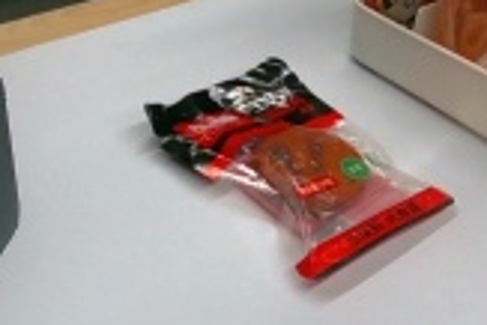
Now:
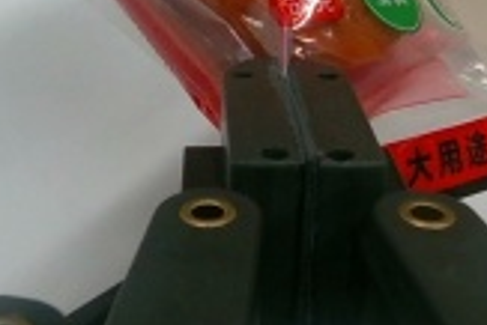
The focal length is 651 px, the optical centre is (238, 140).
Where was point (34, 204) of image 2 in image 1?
[255, 217]
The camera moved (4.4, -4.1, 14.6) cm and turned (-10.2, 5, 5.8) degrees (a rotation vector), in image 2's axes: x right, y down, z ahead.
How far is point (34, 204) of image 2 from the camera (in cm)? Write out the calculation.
In image 1: (255, 217)
Lens distortion: small
Corrected for the turn = (255, 217) rotated by (10.2, -5, -5.8) degrees = (200, 102)
Disparity in x = 200 - 34 = 166 px
Pixels from centre = 200 - 238 = -38 px
Depth = (focal length * move right - pixels from centre * move ahead) / disparity = (651 * 4.4 - (-38) * 14.6) / 166 = (2864.4 - (-554.8)) / 166 = 3419.2 / 166 = 20.6 cm
